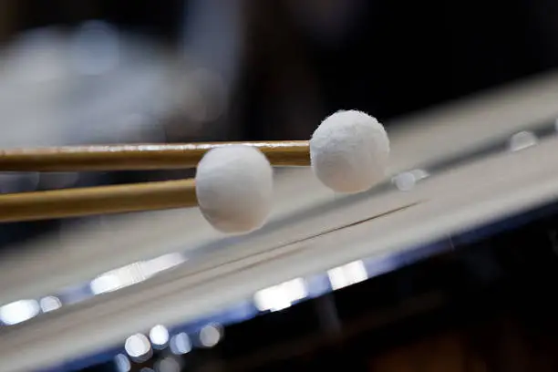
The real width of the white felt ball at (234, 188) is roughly 0.04 m.
